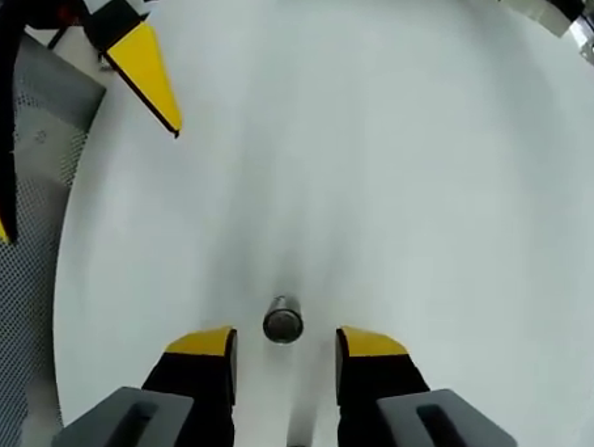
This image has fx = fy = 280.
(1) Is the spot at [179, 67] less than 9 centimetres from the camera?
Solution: no
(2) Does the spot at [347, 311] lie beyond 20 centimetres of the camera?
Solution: no
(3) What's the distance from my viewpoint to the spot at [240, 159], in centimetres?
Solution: 16.9 centimetres
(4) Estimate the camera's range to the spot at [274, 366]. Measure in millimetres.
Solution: 144 millimetres
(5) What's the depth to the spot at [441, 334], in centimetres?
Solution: 15.0 centimetres
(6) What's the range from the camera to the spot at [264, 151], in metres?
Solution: 0.171 metres
